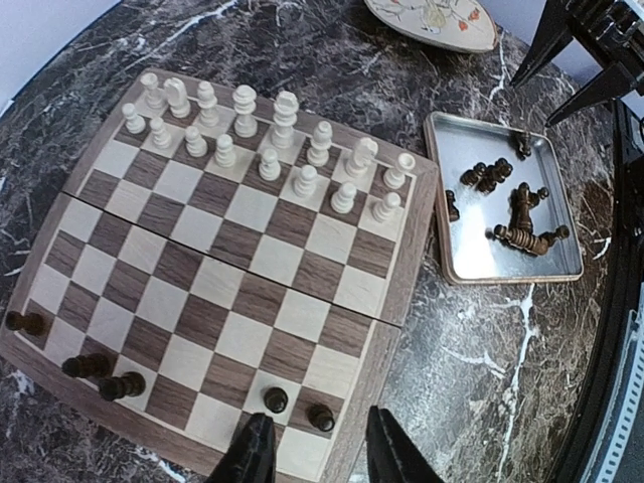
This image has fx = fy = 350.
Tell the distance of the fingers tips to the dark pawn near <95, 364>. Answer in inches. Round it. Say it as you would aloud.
Seven inches

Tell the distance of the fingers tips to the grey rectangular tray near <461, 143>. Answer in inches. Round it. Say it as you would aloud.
Twelve inches

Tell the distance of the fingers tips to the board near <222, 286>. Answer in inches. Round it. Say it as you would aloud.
Six inches

